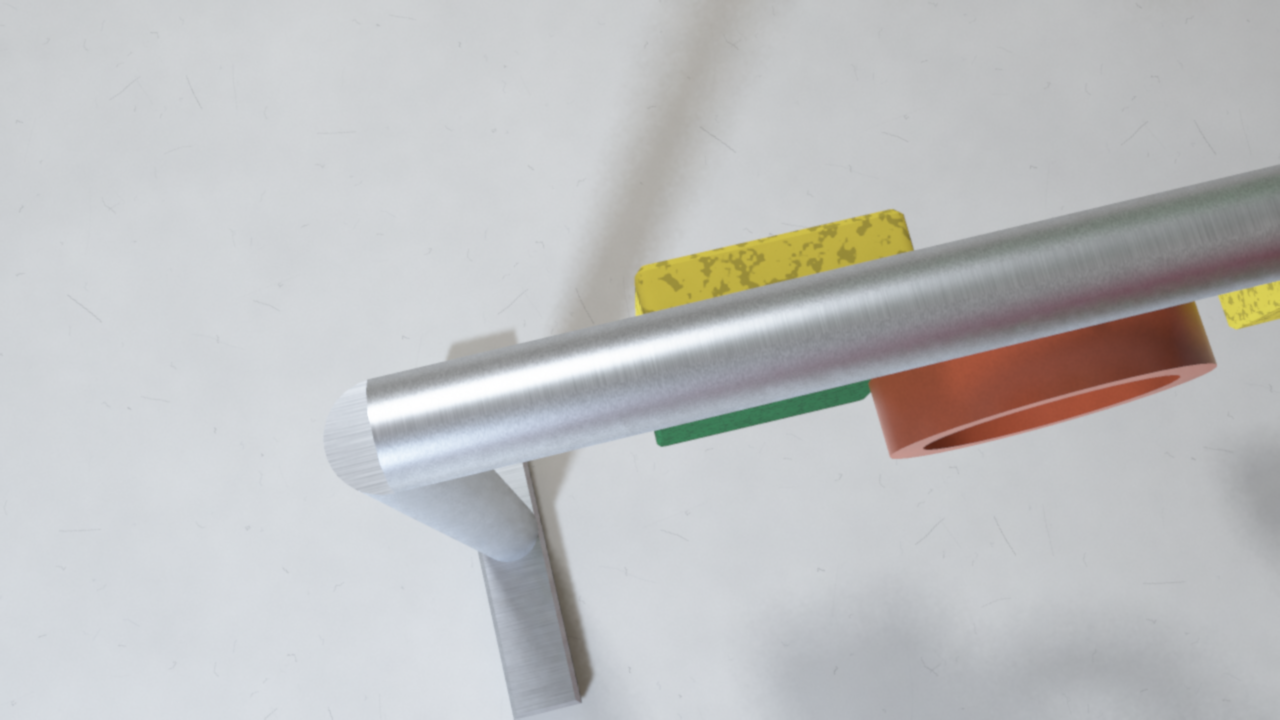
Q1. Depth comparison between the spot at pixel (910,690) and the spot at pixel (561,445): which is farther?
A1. the spot at pixel (910,690)

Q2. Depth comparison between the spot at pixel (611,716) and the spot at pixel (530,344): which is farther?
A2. the spot at pixel (611,716)

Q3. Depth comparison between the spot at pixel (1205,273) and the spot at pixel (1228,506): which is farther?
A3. the spot at pixel (1228,506)

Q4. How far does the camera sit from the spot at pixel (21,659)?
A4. 582 millimeters

